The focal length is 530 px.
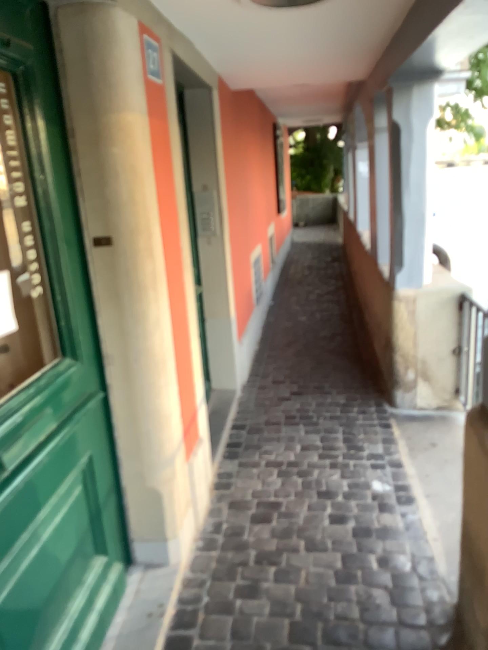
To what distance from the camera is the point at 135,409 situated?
1.86m

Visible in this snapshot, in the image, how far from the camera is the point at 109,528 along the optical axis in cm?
184

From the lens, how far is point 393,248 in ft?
10.1

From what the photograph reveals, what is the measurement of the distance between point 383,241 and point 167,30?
1.71m

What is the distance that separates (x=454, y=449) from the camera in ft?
9.23

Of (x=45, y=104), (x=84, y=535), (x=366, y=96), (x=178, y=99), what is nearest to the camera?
(x=45, y=104)

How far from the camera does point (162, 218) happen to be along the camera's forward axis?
1.98 meters

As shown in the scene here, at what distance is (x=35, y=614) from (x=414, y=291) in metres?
2.49

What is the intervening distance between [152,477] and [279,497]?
776 millimetres

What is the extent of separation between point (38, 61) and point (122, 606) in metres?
1.74

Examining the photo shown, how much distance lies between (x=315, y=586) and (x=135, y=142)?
5.46 feet

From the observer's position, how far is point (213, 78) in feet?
10.3

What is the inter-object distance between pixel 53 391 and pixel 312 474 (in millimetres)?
1579

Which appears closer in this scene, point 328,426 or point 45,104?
point 45,104

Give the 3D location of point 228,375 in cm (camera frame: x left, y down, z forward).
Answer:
(11, 37, 370)

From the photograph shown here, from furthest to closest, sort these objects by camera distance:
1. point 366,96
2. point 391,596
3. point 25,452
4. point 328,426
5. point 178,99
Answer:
point 366,96 > point 328,426 > point 178,99 > point 391,596 > point 25,452

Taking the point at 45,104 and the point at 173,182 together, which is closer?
the point at 45,104

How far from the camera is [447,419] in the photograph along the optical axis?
316 centimetres

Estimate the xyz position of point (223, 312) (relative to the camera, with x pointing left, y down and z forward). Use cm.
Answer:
(14, -7, 348)

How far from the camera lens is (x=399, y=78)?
111 inches

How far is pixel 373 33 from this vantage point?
238 cm

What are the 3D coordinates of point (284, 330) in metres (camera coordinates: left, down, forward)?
(-0.37, 0.06, 4.91)
